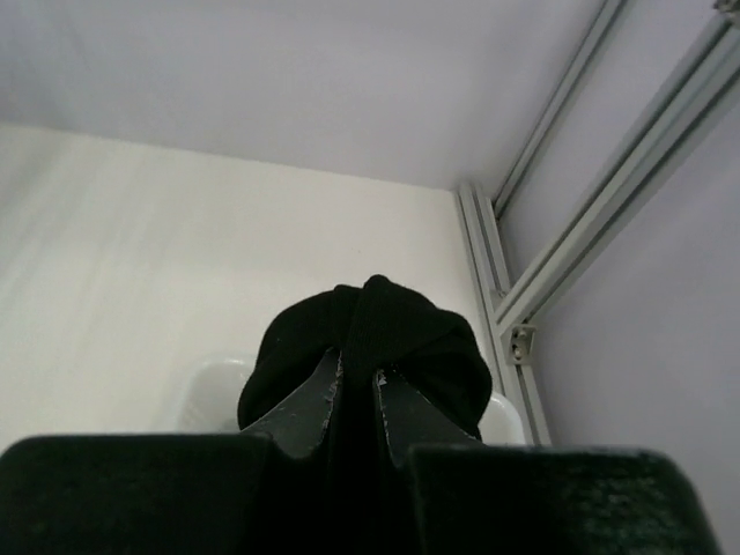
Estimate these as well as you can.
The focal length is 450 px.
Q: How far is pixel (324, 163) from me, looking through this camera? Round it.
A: Looks like 80cm.
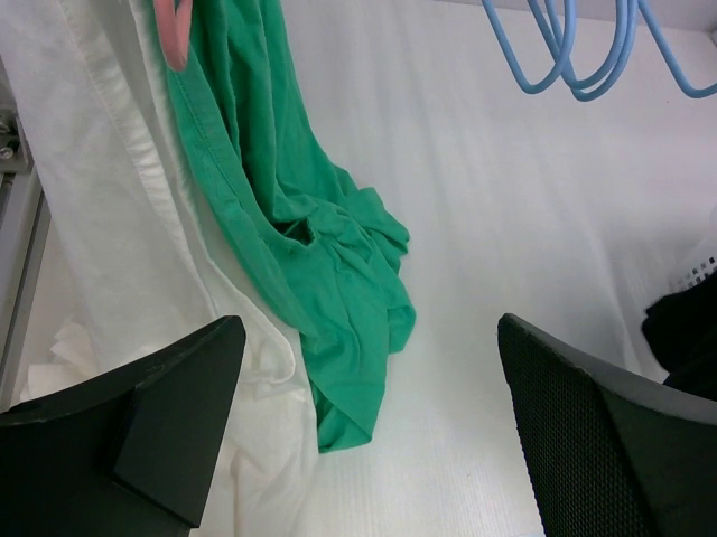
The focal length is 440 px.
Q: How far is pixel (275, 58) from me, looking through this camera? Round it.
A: Looks like 34cm.
